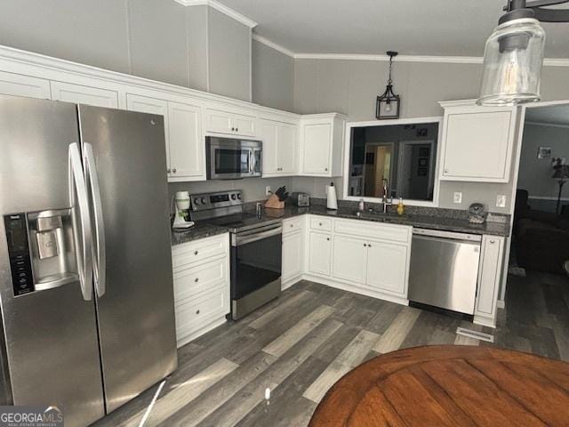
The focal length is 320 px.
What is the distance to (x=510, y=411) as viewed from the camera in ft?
3.30

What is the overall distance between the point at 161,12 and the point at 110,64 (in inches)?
29.4

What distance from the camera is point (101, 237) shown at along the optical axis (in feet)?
5.79

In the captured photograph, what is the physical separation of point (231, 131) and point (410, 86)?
88.7 inches

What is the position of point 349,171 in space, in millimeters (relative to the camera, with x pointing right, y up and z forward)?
(909, 588, 4500)

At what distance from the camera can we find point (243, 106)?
3.44 m

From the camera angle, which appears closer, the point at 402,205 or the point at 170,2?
the point at 170,2

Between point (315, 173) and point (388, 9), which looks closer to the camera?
point (388, 9)

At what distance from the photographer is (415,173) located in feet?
13.1

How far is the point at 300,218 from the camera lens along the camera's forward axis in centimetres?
409

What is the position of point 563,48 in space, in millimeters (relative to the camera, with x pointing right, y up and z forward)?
(2481, 1468, 2879)

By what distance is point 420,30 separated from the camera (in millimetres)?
3025

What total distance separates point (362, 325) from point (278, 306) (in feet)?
2.97

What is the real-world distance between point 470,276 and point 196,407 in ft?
8.87

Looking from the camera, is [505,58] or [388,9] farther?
[388,9]

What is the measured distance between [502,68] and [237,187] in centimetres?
315

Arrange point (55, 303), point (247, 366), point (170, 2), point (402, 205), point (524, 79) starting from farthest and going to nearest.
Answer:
1. point (402, 205)
2. point (170, 2)
3. point (247, 366)
4. point (55, 303)
5. point (524, 79)

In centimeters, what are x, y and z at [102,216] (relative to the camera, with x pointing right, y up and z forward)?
(-101, -2, 180)

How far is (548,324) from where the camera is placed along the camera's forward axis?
3232 mm

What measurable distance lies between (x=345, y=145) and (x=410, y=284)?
2016 millimetres

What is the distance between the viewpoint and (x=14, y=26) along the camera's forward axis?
6.88 feet

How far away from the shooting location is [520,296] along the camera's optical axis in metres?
3.87

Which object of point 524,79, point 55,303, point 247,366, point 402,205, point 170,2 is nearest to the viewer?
point 524,79
